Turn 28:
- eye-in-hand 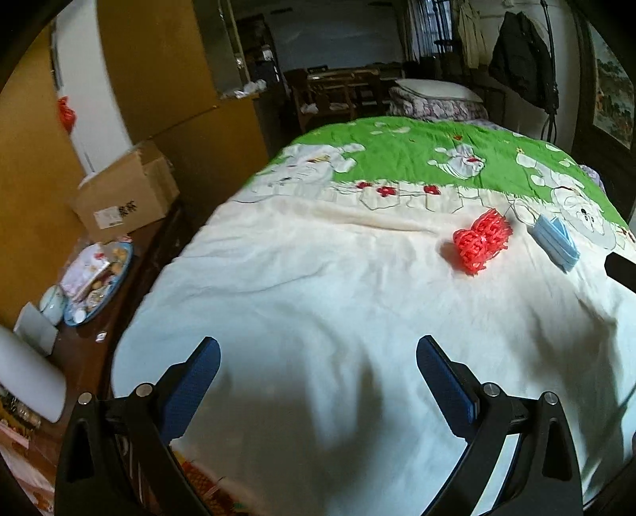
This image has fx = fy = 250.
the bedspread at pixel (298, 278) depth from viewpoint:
9.6 inches
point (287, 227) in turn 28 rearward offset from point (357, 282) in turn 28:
3.0 inches
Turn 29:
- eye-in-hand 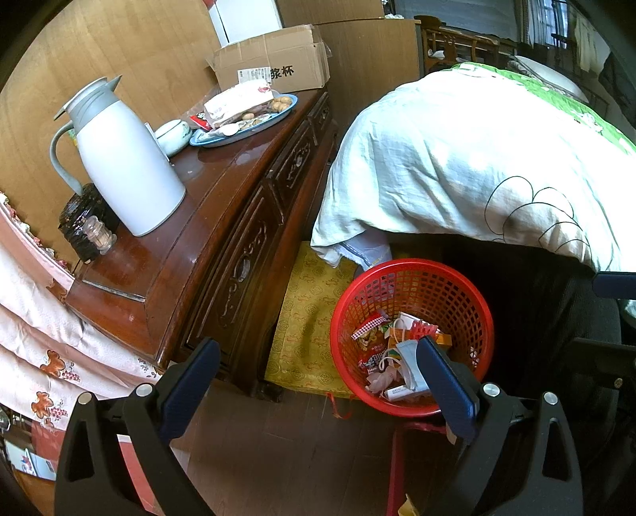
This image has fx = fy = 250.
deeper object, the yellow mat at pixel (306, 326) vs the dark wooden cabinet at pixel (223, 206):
The yellow mat
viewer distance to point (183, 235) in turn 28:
32.8 inches
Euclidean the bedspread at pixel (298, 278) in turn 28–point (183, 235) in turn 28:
31.1 inches
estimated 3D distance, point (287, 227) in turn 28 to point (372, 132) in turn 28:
16.4 inches
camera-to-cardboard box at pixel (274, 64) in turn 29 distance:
24.0 inches
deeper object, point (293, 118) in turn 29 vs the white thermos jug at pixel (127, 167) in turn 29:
Point (293, 118) in turn 29
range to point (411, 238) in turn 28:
10.1 inches
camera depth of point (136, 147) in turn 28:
22.7 inches
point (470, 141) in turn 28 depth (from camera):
17.7 inches
